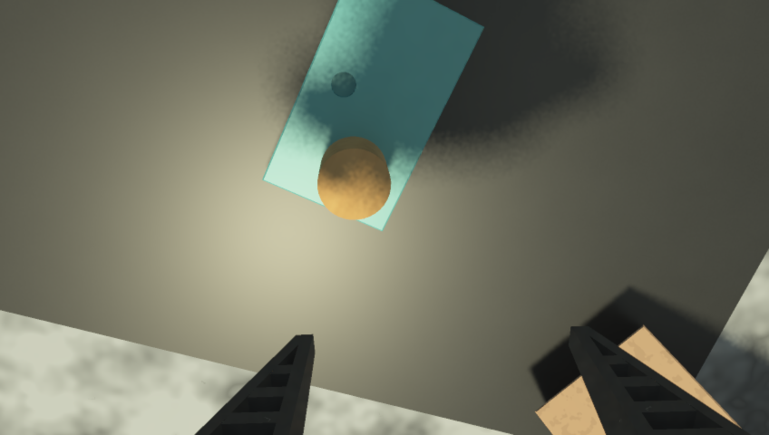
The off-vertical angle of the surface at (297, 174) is 90°.
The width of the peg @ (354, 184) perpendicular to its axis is 1 inch.
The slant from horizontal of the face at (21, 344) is 0°.
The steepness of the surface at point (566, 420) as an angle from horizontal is 42°.
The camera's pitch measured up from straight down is 19°.
